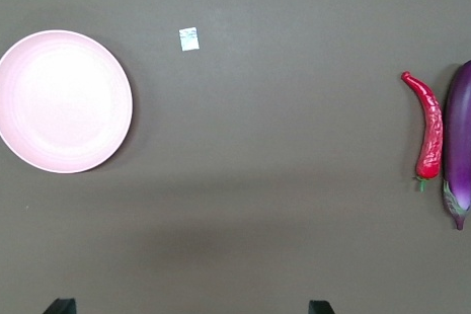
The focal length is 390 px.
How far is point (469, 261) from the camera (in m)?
0.615
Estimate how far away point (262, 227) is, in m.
0.600
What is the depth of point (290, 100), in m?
0.570
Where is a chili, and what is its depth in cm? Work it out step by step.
Pixel: (428, 166)
Edges: (419, 80), (434, 177)
Span in the image = sqrt((434 - 419)^2 + (177 - 80)^2) = 98 px
Actual span ≈ 14.2 cm
Depth = focal length * actual span / span in the image = 390 * 14.2 / 98 = 56.5 cm
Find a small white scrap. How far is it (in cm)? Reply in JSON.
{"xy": [189, 33], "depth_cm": 55.3}
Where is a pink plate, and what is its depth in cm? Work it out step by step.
Pixel: (61, 95)
Edges: (61, 30), (61, 172)
Span in the image = 172 - 30 = 142 px
Actual span ≈ 19.6 cm
Depth = focal length * actual span / span in the image = 390 * 19.6 / 142 = 53.8 cm
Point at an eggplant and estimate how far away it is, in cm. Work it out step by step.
Pixel: (464, 95)
Edges: (452, 216), (467, 62)
Span in the image = sqrt((467 - 452)^2 + (216 - 62)^2) = 155 px
Actual span ≈ 22.5 cm
Depth = focal length * actual span / span in the image = 390 * 22.5 / 155 = 56.6 cm
